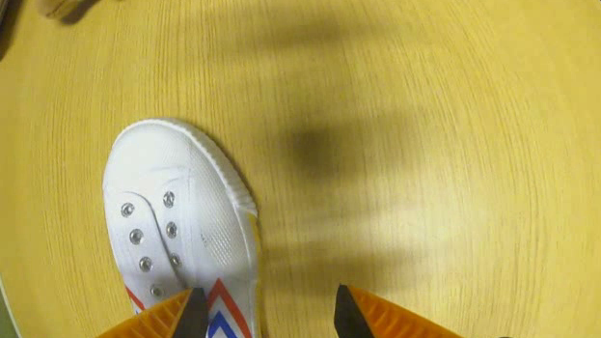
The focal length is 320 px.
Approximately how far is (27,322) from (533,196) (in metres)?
0.507

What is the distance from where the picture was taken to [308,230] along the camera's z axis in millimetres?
183

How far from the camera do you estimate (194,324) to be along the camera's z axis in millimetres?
118

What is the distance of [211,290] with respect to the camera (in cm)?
15.0

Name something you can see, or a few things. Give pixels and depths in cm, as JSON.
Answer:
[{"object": "white shoe", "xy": [180, 224], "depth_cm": 15.8}]

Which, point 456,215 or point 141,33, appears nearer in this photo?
point 456,215

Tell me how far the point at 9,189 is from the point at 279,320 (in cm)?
32.0

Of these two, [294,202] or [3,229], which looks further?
[3,229]

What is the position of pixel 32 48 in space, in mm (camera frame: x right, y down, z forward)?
(-320, -170, 252)

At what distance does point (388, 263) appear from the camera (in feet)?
0.563

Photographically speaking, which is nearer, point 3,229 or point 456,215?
point 456,215

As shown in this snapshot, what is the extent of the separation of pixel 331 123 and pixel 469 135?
0.277ft

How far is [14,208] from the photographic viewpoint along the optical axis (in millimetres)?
231

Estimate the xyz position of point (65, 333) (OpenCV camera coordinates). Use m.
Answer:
(-0.233, 0.195, 0.210)

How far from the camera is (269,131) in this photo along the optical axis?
0.634 ft

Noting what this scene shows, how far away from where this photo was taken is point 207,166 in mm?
167

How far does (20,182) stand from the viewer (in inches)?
9.10

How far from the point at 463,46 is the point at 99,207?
293 millimetres
